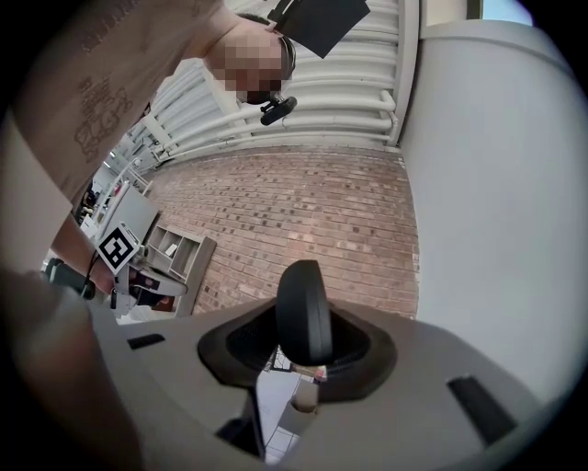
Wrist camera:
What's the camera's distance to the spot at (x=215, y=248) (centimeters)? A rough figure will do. Approximately 99 centimeters.
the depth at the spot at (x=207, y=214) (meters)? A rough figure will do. Around 1.17 meters.
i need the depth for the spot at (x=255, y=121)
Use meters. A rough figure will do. The spot at (x=255, y=121) sits about 1.26 meters away.
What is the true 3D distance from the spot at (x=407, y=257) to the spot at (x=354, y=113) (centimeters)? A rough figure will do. approx 129 centimeters
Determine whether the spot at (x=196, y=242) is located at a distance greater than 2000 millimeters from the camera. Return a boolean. false
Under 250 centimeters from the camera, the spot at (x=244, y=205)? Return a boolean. true
